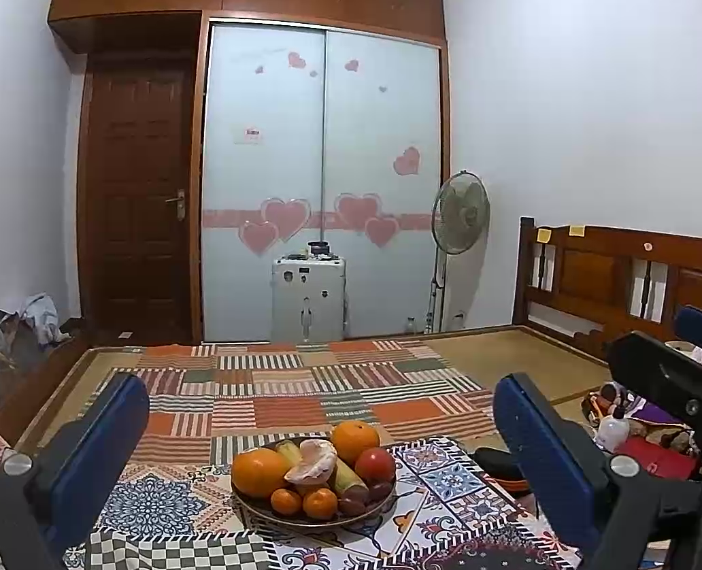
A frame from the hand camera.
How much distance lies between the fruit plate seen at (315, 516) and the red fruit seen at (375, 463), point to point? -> 0.10 m
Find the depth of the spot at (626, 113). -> 1.23 m
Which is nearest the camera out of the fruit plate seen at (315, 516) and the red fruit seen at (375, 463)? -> The fruit plate
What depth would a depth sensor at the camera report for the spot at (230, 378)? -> 1.25 m
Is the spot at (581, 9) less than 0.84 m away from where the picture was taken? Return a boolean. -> False
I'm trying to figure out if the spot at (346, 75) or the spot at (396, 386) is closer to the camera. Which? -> The spot at (396, 386)
